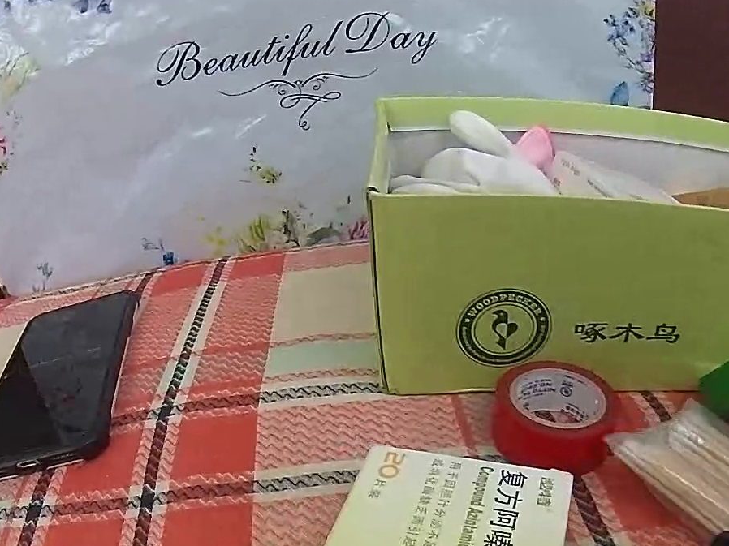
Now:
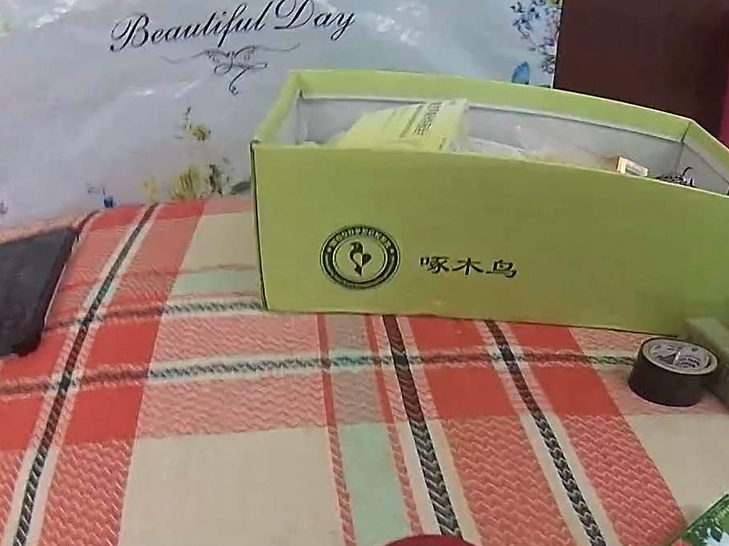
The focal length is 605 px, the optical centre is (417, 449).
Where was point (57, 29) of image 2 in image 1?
[93, 64]
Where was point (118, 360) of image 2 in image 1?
[212, 468]
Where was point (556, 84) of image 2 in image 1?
[656, 105]
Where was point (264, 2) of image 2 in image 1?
[331, 22]
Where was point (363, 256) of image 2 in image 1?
[508, 326]
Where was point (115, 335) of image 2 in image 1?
[203, 432]
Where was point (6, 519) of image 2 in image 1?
out of view
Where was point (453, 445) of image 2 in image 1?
out of view
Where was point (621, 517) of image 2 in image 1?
out of view
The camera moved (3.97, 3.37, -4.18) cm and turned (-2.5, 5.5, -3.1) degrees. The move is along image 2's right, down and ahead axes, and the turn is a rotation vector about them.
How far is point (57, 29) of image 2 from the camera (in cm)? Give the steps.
Same point in image 1: (93, 64)
Lens distortion: too large to triangulate
Depth: about 28.9 cm
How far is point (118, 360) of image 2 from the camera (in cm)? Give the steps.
Same point in image 1: (212, 468)
Lens distortion: too large to triangulate
Depth: about 25.1 cm
